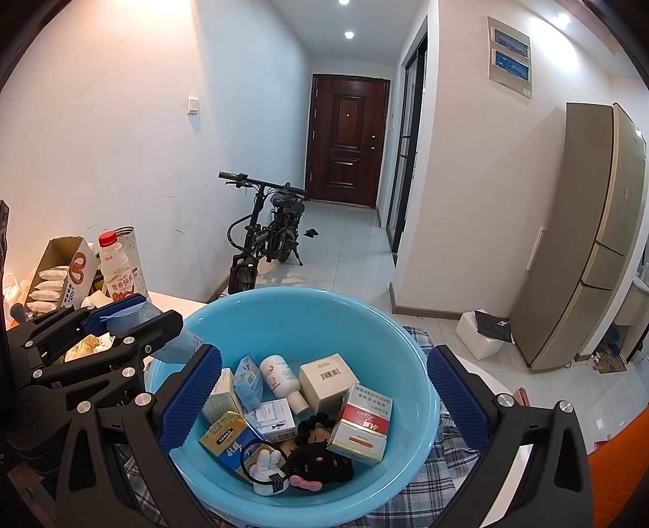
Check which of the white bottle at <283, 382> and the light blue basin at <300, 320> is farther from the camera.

the light blue basin

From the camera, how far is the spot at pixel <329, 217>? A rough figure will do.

3374 mm

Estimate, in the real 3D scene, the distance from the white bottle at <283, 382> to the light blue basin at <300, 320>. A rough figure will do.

93 mm

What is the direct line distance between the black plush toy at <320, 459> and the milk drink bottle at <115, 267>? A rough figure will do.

451 mm

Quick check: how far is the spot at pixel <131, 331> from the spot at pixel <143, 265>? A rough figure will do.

1071 mm

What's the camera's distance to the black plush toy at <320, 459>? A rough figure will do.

198 mm

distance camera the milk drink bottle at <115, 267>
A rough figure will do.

340 mm

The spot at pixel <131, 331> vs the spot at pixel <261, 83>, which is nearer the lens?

the spot at pixel <131, 331>

